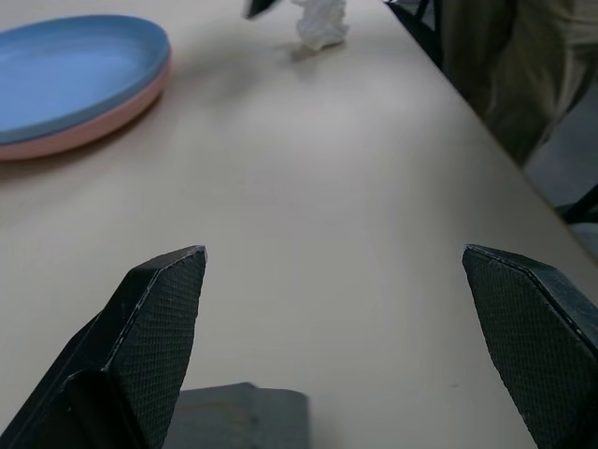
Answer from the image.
how far away is point 514,347 from the camera in this shot
[A] 54 mm [B] 110 mm [C] 77 mm [D] 158 mm
C
What's the range from the camera to point 97,146?
[A] 413 mm [B] 252 mm
B
distance from camera to point 121,175?
[A] 231 mm [B] 1941 mm [C] 470 mm [D] 955 mm
A
Could you check which is nearer to the camera, point 149,134 or point 520,186?
[A] point 149,134 [B] point 520,186
B
Please tell me the depth of point 537,217 as seen from the camera.
[A] 190 mm [B] 67 mm [C] 113 mm [D] 320 mm
A
What's the camera's distance to point 135,102?
[A] 139 mm [B] 258 mm [C] 479 mm [D] 889 mm
B
Report the point-to-point distance between point 537,217 and point 149,134.
[A] 246 mm [B] 362 mm [C] 166 mm
A
Checking: how far is point 514,347 from point 97,146?
[A] 266 mm [B] 758 mm [C] 157 mm [D] 449 mm
A
